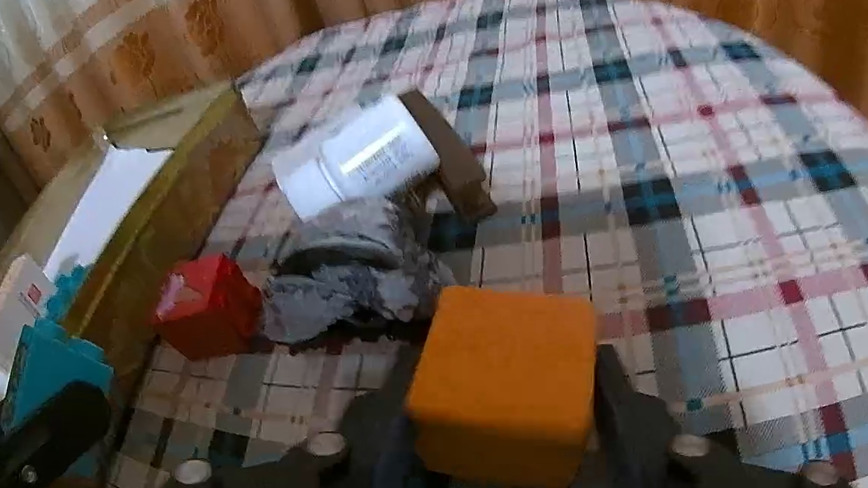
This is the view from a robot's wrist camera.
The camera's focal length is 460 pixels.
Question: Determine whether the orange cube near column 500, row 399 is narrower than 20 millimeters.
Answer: Nope.

